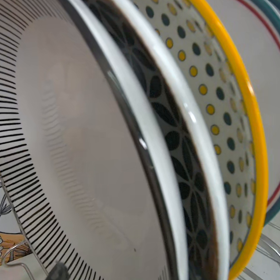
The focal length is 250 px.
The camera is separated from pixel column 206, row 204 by 83 mm.
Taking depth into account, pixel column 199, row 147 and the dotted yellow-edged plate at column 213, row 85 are 32 mm apart.
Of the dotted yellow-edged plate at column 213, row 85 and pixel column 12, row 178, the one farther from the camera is pixel column 12, row 178.
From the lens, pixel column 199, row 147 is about 78 mm away.
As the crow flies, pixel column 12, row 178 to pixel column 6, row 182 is 5 mm.
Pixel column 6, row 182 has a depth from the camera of 189 mm.
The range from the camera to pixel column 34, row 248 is 188 mm.
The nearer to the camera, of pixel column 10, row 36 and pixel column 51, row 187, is pixel column 10, row 36.
